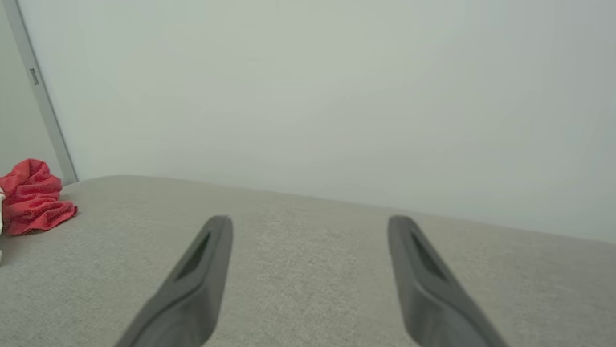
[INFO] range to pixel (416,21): 53 centimetres
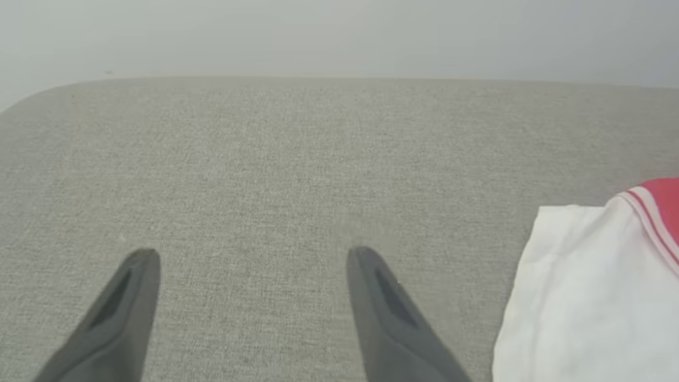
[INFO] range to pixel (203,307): 22 centimetres
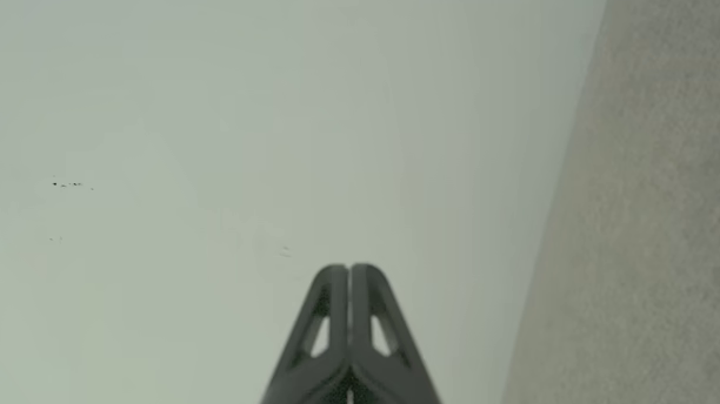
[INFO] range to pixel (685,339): 22 centimetres
